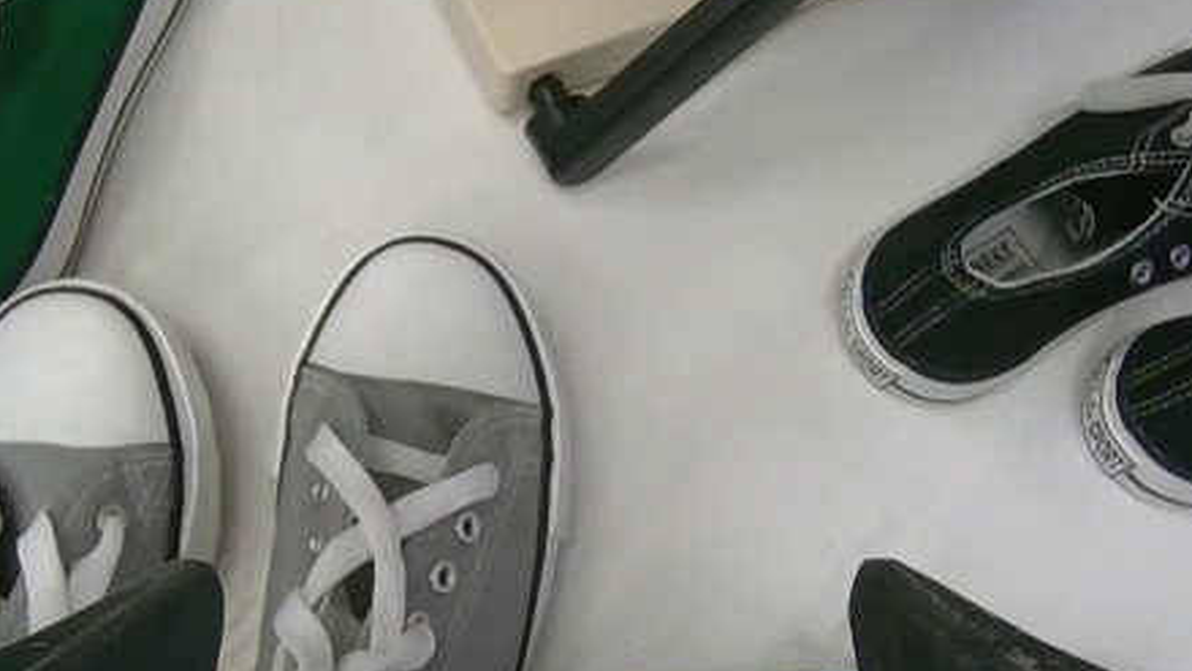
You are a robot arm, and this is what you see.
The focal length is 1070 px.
The white toe cap at <424, 311> wider than 13 centimetres?
[A] Yes [B] No
[B]
Keeping the grey shoe at <424, 460> where it is, which way must the green shoe at <1, 25> be moved to reach it, right or left?
[A] right [B] left
[A]
Given that the white toe cap at <424, 311> won't move, must the green shoe at <1, 25> go left or right to reach it?
[A] right [B] left
[A]
Which direction on screen, down or up, brings the green shoe at <1, 25> to the grey shoe at <424, 460>?
[A] up [B] down
[B]
